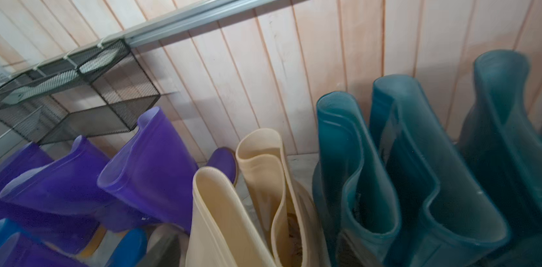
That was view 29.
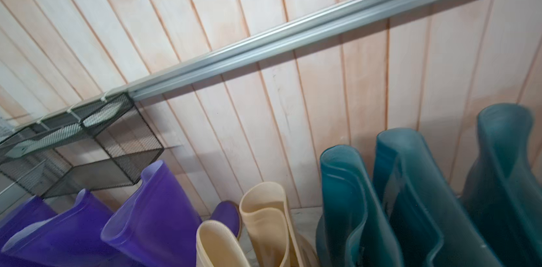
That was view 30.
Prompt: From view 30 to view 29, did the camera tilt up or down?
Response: down

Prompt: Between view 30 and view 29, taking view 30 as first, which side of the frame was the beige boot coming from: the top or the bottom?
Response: the bottom

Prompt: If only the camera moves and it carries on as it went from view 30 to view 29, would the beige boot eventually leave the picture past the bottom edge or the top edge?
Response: the top edge

